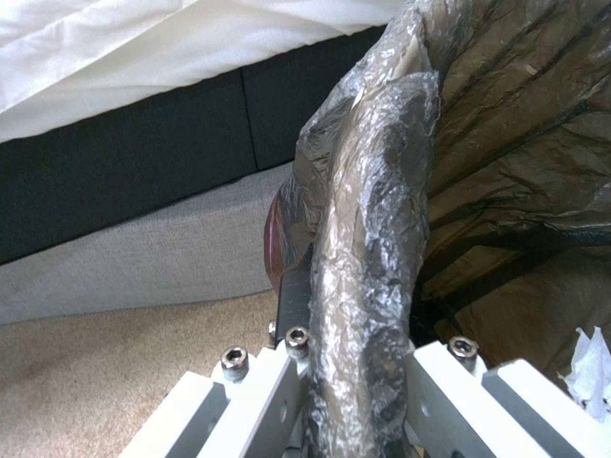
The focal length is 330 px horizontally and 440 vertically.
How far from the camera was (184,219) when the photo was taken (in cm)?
47.0

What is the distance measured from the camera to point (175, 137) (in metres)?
0.41

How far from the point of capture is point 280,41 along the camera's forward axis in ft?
1.20

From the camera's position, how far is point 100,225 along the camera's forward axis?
0.45 m

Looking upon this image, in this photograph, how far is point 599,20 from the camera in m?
0.15

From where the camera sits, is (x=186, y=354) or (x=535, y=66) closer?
(x=535, y=66)

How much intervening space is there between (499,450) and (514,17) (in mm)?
146

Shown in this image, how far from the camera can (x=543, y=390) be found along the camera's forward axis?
0.08m

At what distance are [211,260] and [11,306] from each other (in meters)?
0.33

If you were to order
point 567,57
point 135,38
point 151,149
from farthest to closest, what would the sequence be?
point 151,149
point 135,38
point 567,57

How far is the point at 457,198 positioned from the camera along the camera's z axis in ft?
0.76

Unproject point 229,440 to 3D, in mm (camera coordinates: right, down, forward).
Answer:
(-17, 35, 70)

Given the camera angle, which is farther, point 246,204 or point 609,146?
point 246,204

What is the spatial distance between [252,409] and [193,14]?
30.7 cm

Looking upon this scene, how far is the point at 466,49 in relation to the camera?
0.15 metres

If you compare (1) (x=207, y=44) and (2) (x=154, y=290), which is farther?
(2) (x=154, y=290)

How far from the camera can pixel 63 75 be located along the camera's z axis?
29.6 centimetres

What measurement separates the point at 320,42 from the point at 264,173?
16.4cm

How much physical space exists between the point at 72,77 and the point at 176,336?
333mm

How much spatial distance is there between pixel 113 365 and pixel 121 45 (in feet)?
1.24

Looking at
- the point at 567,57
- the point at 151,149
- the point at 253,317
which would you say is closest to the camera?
the point at 567,57

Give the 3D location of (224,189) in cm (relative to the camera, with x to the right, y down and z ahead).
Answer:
(-12.1, -4.3, 48.4)

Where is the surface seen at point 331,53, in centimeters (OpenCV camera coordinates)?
(3.2, -16.5, 41.0)
